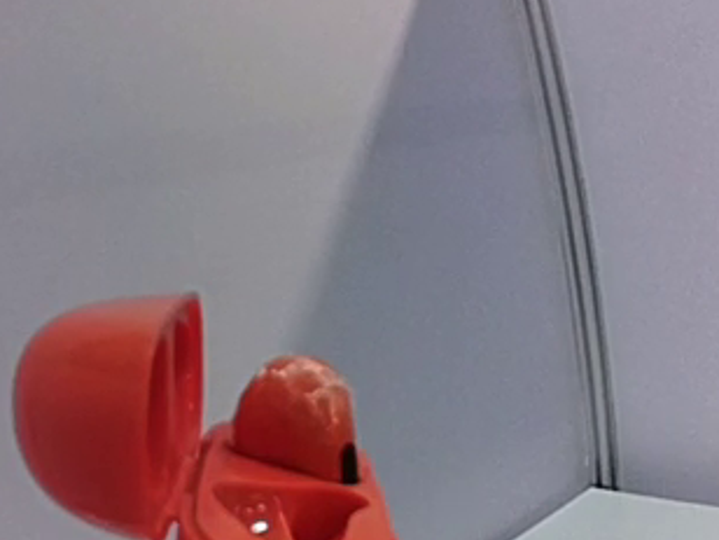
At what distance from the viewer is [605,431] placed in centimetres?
103.9

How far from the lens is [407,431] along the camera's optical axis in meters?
0.82

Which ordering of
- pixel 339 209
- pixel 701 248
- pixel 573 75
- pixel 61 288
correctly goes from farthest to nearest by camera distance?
1. pixel 573 75
2. pixel 701 248
3. pixel 339 209
4. pixel 61 288

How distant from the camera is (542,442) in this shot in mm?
967

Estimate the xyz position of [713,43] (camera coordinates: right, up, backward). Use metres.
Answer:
(0.405, 0.249, -0.818)

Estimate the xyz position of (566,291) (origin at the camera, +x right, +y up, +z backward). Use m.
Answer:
(0.268, -0.028, -1.009)

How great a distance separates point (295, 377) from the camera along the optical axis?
0.08m

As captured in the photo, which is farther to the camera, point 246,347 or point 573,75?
point 573,75

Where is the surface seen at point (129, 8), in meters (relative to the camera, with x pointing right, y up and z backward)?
(-0.190, 0.221, -0.623)

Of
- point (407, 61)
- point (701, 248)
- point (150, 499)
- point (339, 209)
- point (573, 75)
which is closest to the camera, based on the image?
point (150, 499)

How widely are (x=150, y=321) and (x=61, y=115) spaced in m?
0.57

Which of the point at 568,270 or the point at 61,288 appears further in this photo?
the point at 568,270

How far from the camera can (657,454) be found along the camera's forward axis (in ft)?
3.26

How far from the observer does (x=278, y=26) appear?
725 mm

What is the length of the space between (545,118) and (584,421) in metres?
0.40

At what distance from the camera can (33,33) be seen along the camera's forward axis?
0.57 m

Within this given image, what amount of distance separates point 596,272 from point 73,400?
3.306 feet

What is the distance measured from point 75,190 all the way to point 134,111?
0.279 ft

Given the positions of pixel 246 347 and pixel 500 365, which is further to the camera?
pixel 500 365

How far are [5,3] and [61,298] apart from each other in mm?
238

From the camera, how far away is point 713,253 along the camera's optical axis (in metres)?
0.88

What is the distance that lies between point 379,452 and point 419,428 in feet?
0.19

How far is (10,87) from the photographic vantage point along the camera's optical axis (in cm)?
55.7
